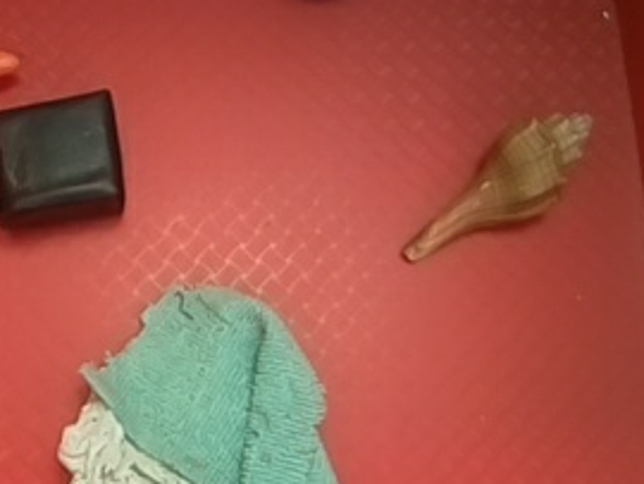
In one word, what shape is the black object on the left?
Square
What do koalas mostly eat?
Eucalyptus leaves
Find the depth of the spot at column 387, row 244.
Estimated at 12.9 inches.
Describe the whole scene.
A red surface with a faint woven pattern holds a few scattered items. A brown spiral seashell lies on the right, and a dark, boxy object sits at the left edge. A teal ribbed cloth with some crumpled white material is at the bottom, and a bit of something orange shows at the upper left.
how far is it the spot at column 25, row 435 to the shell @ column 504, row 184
~8.3 inches
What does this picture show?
It shows a seashell, a dark boxy object and a teal cloth lying on a red surface.
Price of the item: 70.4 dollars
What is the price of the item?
The item's price is 70.4 dollars.
